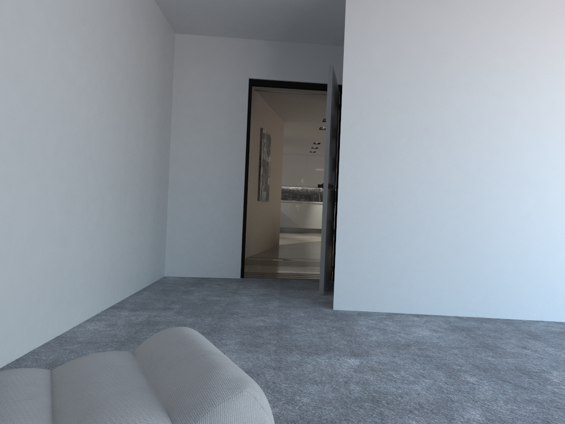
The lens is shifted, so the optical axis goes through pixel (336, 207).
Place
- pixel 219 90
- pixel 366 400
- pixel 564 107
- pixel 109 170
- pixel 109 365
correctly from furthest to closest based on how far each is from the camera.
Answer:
pixel 219 90, pixel 564 107, pixel 109 170, pixel 366 400, pixel 109 365

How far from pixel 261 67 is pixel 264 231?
3.78m

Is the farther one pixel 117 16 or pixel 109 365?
pixel 117 16

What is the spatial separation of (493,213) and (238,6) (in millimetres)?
2796

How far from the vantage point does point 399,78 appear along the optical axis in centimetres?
365

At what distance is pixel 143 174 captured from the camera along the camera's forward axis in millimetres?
4087

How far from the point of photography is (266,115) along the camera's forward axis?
8134 millimetres

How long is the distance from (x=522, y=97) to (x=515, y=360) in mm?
1975

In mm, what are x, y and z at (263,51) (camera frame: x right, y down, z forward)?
(-757, -1635, 5088)

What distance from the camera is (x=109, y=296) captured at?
3.41 metres

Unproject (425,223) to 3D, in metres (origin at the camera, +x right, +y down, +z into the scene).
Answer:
(0.67, 0.12, 3.63)

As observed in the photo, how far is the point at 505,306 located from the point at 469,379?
1517 mm

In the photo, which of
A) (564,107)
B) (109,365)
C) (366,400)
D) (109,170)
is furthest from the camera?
(564,107)

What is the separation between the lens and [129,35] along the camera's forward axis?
3612 mm

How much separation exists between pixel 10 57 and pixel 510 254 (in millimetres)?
3244

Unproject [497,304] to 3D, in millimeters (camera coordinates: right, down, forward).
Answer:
(1201, 721, 3598)

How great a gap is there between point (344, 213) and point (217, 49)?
2529mm

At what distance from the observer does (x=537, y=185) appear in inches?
141

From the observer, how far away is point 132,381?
1.07 metres

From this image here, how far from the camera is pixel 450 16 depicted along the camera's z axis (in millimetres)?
3637

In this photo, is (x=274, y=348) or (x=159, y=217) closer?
(x=274, y=348)

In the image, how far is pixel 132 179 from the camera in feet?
12.5

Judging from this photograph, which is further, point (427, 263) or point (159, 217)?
point (159, 217)
